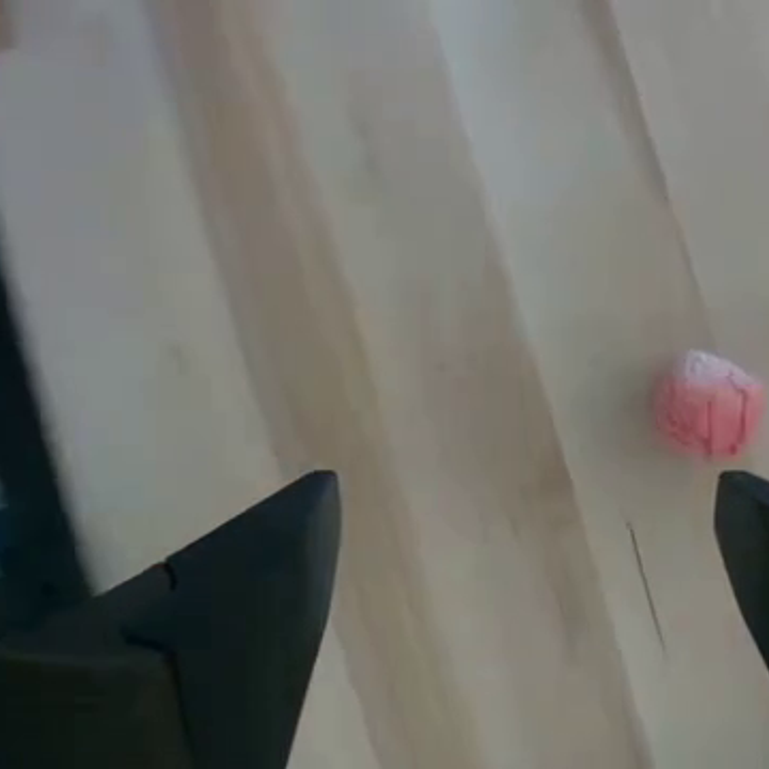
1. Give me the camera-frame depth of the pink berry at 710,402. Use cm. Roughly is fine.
16 cm
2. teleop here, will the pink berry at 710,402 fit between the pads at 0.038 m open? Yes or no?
yes
